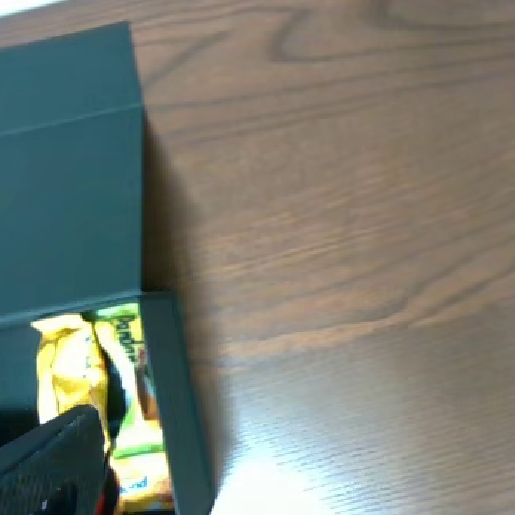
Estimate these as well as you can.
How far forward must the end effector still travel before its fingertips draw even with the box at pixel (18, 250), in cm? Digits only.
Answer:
25.4
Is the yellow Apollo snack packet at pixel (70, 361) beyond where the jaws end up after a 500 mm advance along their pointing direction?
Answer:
No
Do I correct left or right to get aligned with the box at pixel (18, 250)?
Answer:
left
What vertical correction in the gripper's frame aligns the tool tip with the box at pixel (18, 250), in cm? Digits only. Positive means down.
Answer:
6.6
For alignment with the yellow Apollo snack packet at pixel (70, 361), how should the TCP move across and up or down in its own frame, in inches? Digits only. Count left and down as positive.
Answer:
[7.3, 5.9]
